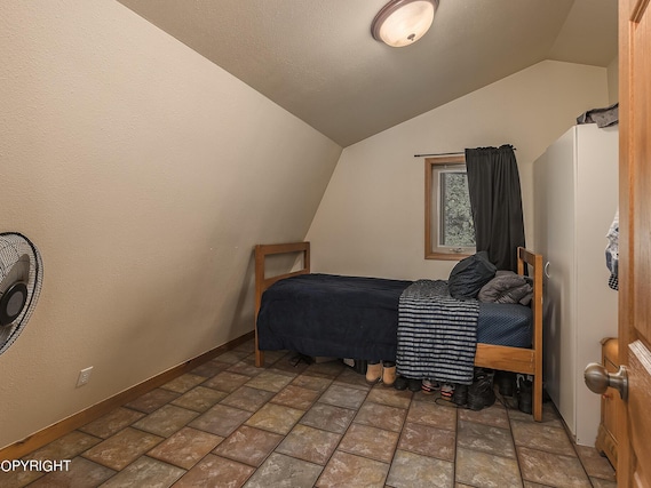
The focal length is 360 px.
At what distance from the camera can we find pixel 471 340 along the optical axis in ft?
7.68

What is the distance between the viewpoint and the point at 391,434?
205cm

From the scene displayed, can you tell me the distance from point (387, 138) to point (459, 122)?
2.23 ft

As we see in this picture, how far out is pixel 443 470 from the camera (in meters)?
1.76

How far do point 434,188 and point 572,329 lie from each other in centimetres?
196

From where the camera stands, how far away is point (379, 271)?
3.82 meters

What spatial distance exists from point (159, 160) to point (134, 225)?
1.17ft

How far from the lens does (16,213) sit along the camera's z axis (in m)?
1.31

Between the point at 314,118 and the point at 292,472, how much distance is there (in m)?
2.29

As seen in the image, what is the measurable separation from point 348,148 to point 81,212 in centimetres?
281

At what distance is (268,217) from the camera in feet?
9.99

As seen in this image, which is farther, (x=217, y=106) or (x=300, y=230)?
(x=300, y=230)

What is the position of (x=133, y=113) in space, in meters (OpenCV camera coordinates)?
(-0.79, -0.54, 1.47)

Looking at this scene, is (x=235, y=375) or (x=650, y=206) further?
(x=235, y=375)

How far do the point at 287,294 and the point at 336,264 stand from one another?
1183 mm

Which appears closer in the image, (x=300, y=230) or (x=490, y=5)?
(x=490, y=5)

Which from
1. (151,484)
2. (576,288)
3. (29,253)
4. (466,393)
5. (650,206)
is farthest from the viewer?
(466,393)

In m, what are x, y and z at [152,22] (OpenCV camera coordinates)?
(-0.65, -0.83, 1.33)

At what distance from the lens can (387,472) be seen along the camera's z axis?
5.68 ft

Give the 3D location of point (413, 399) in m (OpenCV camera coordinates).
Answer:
(0.59, 1.06, 2.49)

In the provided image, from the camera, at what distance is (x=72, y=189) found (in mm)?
1425

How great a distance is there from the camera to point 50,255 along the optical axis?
1.50 m

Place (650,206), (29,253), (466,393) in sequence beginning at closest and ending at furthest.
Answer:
1. (650,206)
2. (29,253)
3. (466,393)
